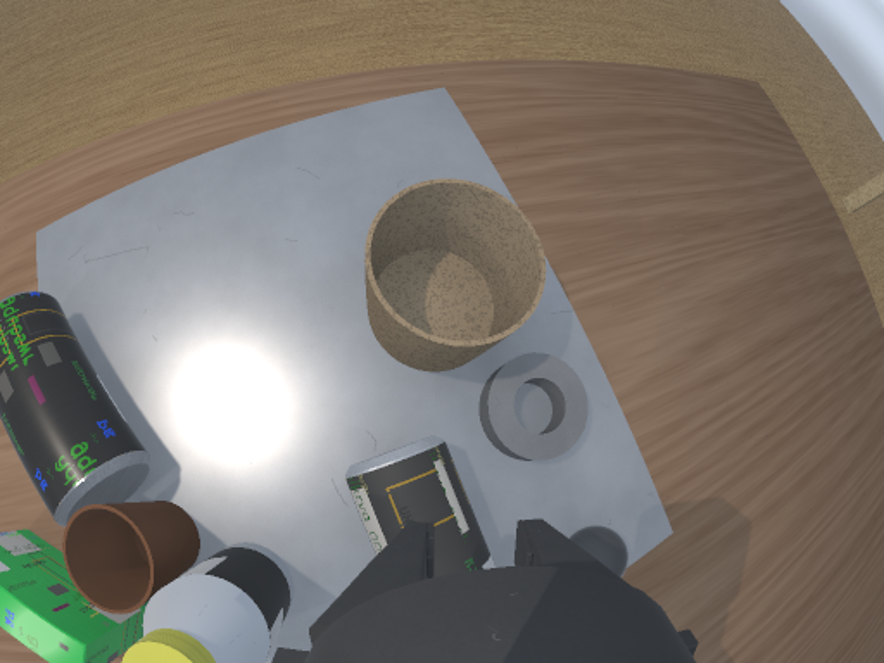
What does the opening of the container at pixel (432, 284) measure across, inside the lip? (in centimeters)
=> 8.0
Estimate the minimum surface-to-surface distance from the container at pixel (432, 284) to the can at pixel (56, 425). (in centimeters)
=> 14.0
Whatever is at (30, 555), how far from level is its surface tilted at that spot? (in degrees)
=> 90
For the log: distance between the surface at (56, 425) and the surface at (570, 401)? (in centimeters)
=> 27.2
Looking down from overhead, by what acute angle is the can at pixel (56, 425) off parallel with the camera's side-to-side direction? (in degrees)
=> 45
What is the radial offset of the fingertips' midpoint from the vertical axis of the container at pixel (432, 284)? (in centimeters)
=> 11.6
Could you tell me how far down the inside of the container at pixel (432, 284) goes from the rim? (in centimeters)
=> 6.9
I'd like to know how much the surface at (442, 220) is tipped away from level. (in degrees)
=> 87
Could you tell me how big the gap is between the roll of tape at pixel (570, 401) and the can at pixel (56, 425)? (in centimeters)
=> 18.4
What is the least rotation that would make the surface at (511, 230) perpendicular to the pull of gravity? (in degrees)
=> 88
